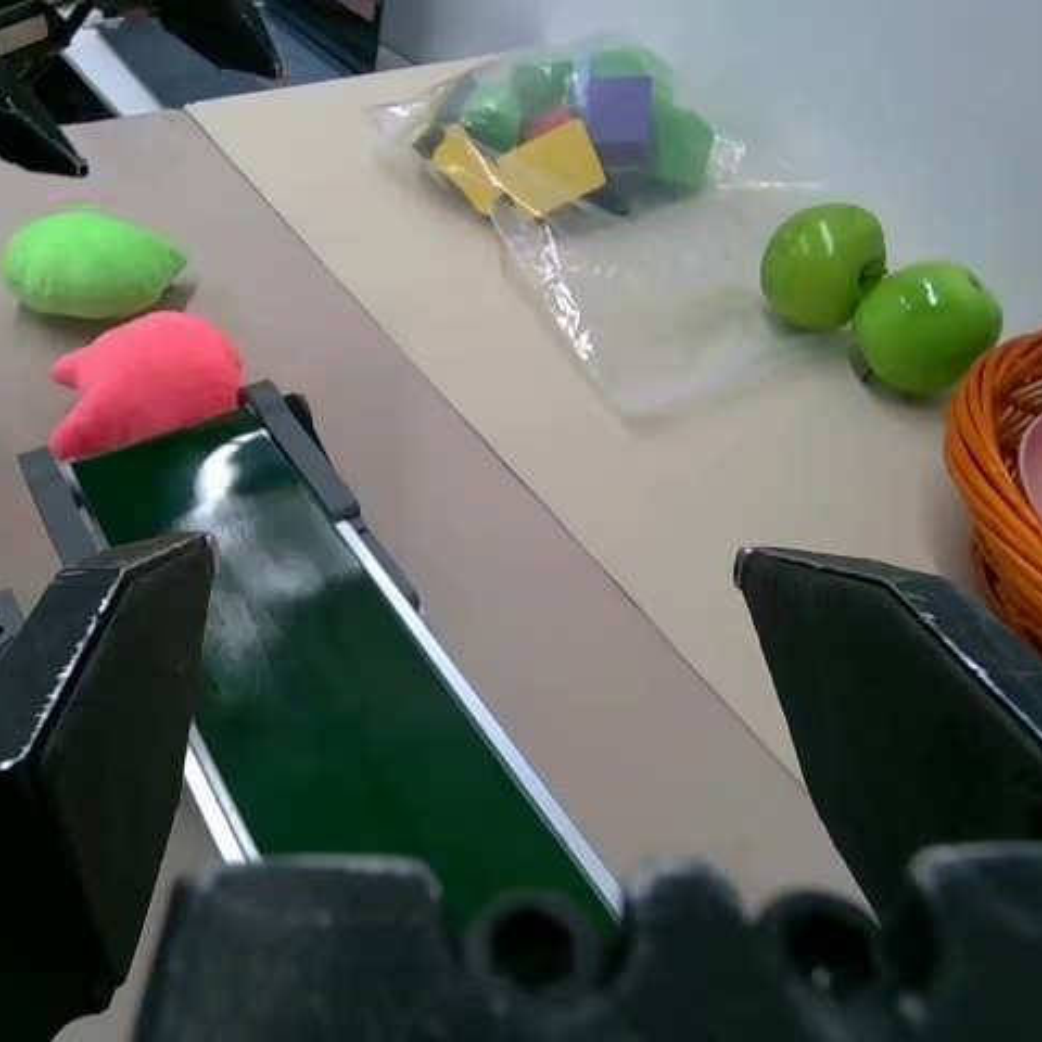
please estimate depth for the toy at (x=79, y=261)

~18.9 inches

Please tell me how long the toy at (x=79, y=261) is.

~4.0 inches

